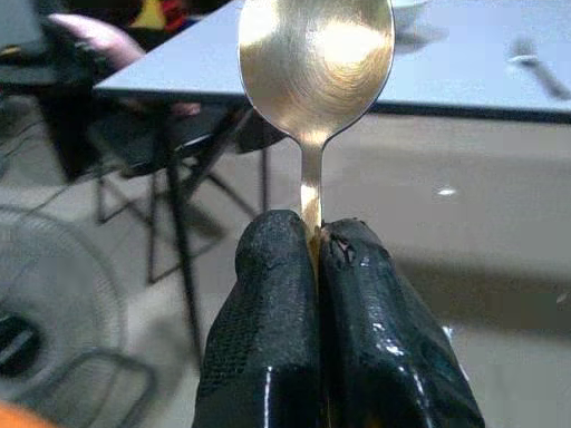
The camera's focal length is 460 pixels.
Which object has the greater depth, pixel [345, 274] or the spoon seen at [317, 37]? Reply in plain English. Answer: That would be the spoon seen at [317, 37].
Quick one: depth of pixel [151, 365]? Reply in plain English. Answer: About 38.7 in.
Quick one: depth of pixel [20, 381]? Reply in plain English. Answer: I'd estimate 26.7 in.
Is pixel [55, 266] in excess of 60 in from the lens? Answer: No
Could you estimate how far pixel [344, 108] is from the camera? Reply in plain English. Answer: Maybe 4.8 in.
How much distance lies between pixel [95, 30] and the spoon seen at [317, 37], point to point? Reply in plain English. Answer: I'd say 40.8 in.
Please estimate how far pixel [20, 381] lies from pixel [344, 108]. Reply in plain English. Answer: Just about 29.5 in.
How far is pixel [71, 35] away from pixel [55, 266]? Reply in plain English. Answer: Somewhere around 19.6 in.
